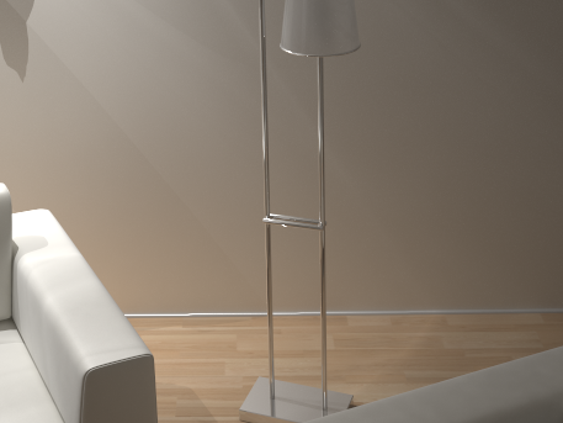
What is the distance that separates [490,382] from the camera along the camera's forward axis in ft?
7.78

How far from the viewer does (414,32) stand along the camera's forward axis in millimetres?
3375

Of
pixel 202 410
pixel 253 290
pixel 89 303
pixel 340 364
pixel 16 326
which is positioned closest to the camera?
pixel 89 303

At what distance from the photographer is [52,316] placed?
2.63m

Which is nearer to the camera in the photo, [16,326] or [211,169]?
[16,326]

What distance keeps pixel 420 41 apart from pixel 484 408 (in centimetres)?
142

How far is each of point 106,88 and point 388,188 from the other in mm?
969

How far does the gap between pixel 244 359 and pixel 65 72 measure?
1.07m

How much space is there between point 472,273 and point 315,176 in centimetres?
62

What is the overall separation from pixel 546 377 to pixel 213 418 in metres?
1.16

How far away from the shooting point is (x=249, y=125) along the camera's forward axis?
11.4ft

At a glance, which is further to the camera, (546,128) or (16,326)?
(546,128)

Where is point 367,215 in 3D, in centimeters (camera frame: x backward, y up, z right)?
(-363, -1, 28)

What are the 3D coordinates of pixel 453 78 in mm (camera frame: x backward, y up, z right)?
(-3443, 419, 541)

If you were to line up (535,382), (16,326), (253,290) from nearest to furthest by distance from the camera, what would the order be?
(535,382) < (16,326) < (253,290)

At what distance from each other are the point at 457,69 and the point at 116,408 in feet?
5.22

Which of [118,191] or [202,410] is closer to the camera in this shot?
[202,410]

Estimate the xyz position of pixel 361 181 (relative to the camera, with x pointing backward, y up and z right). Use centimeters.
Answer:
(-358, 10, 26)

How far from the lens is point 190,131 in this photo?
137 inches

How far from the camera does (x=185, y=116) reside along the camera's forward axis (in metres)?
3.46

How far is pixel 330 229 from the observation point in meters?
3.65

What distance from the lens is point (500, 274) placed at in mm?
3734

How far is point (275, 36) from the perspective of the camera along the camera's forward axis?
3.36 m
